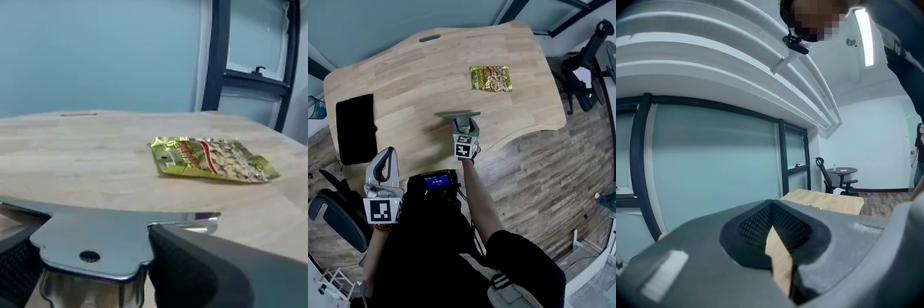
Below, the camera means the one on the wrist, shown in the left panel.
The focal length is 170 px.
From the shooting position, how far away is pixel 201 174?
0.947 ft

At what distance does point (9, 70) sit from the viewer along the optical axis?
60.3 cm

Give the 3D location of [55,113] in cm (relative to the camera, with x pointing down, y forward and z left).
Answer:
(-13.9, 51.7, 32.8)

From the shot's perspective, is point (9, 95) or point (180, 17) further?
point (180, 17)

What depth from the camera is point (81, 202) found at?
7.86 inches

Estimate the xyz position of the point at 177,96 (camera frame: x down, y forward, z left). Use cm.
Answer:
(-34.2, 104.4, -14.7)

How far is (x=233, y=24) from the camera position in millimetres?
971

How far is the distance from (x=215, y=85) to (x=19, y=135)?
3.386ft

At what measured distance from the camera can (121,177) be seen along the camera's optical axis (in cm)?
26.3

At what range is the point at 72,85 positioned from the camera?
77.6cm

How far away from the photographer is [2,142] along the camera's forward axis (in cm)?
28.7

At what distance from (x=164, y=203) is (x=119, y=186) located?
2.60 inches

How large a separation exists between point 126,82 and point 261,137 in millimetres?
676

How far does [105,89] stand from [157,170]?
716 mm

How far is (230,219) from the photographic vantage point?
0.22 metres

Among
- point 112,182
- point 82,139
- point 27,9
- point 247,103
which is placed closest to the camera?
point 112,182

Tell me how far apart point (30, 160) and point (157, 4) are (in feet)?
3.21

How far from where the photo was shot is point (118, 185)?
245mm

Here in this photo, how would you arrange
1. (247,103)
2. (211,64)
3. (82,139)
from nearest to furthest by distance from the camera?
(82,139), (211,64), (247,103)

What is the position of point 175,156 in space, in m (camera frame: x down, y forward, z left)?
(0.004, 0.327, -0.040)

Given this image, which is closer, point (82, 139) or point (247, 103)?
point (82, 139)

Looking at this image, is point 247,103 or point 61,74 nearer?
point 61,74

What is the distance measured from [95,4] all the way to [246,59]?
1.03m
